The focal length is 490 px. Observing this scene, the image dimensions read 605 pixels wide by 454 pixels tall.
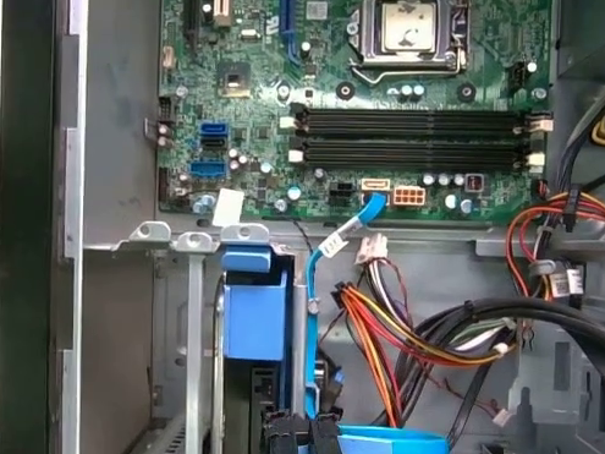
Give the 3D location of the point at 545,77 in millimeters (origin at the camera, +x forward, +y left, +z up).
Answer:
(319, -153, 94)

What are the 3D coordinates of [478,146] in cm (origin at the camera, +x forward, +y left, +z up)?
(31.2, -10.9, 5.0)

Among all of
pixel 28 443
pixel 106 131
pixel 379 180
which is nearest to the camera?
pixel 28 443

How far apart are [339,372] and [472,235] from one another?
12.5cm

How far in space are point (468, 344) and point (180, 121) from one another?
233 millimetres

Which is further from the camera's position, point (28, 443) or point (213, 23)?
point (213, 23)

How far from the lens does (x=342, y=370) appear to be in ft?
1.069

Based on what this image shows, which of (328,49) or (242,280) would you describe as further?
(328,49)

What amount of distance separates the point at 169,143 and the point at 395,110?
0.480ft

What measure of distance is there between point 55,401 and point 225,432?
0.062 m

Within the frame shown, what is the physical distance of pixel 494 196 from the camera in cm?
31.7

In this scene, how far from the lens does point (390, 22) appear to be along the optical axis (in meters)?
0.316

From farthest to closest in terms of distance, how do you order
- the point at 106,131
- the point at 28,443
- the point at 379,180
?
the point at 379,180
the point at 106,131
the point at 28,443

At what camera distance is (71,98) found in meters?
0.165

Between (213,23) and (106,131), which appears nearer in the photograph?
(106,131)

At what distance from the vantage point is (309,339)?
25.3 cm

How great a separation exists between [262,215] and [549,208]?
0.170 metres

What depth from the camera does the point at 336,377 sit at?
0.312 meters

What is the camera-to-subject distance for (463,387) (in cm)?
32.4

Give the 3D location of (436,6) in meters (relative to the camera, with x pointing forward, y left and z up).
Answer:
(0.317, -0.084, 0.139)

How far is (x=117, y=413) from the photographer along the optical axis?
24.9 centimetres

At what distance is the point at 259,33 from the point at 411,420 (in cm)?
27.6

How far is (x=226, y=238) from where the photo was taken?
0.565 ft
